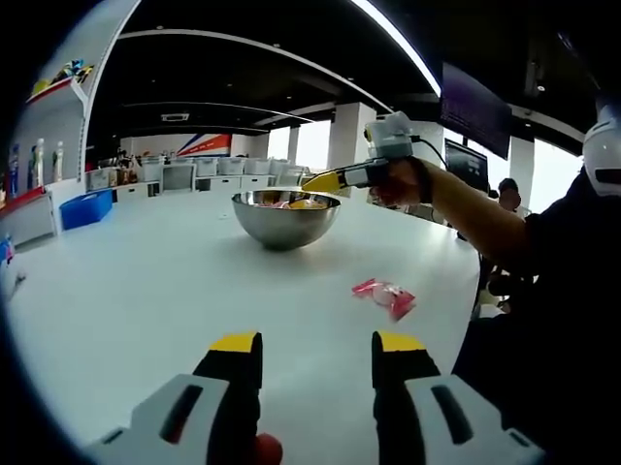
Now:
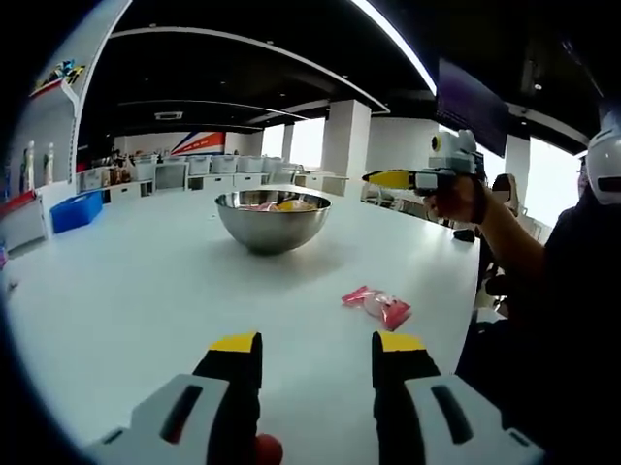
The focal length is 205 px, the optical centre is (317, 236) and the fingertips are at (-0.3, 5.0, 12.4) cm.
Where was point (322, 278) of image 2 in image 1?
[332, 272]
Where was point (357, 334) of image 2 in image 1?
[362, 327]
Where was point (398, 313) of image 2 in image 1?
[404, 302]
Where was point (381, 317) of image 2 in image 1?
[389, 306]
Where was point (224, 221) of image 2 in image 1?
[239, 218]
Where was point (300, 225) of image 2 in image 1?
[311, 222]
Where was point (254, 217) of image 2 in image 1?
[269, 214]
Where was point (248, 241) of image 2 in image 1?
[263, 237]
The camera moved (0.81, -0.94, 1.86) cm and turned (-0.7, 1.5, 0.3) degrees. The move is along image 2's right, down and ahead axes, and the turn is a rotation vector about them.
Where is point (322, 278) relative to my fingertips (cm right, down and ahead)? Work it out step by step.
Same point in image 1: (332, 272)
Lens distortion: small
Corrected for the turn = (332, 272) rotated by (0.7, -1.5, -0.3) degrees = (327, 269)
Shift in y = 269 - 278 = -9 px, too small to triangulate
Depth by eye ≈ 29.0 cm
Right of the camera ≈ 0.8 cm
Down from the camera ≈ 6.1 cm
From the fingertips = (right, down, depth) - fingertips = (0.8, 6.1, 29.0) - (-0.3, 5.0, 12.4) = (1.1, 1.1, 16.6) cm
Between the fingers? no
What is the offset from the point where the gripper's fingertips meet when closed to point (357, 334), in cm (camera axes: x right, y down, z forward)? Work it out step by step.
Same point in image 1: (362, 327)
Lens distortion: too large to triangulate
Depth by eye ≈ 18.9 cm
Right of the camera ≈ 4.1 cm
Down from the camera ≈ 10.1 cm
From the fingertips = (right, down, depth) - fingertips = (4.1, 10.1, 18.9) - (-0.3, 5.0, 12.4) = (4.4, 5.1, 6.5) cm
Between the fingers? no
